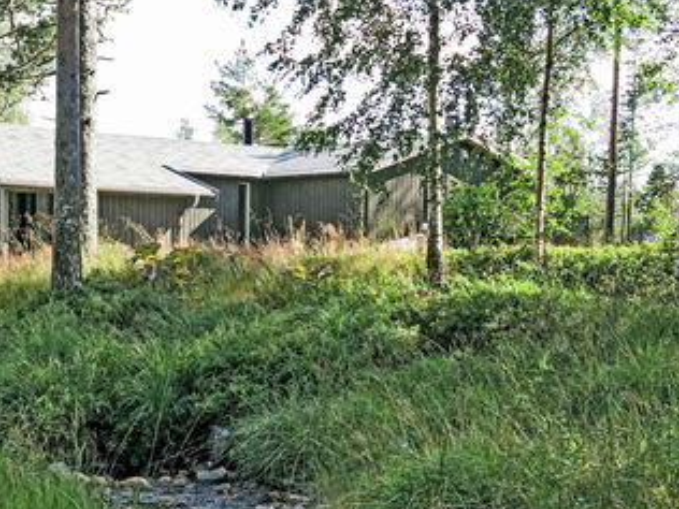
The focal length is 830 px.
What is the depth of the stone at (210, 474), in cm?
604.3
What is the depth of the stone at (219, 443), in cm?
646.1
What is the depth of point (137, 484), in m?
5.812
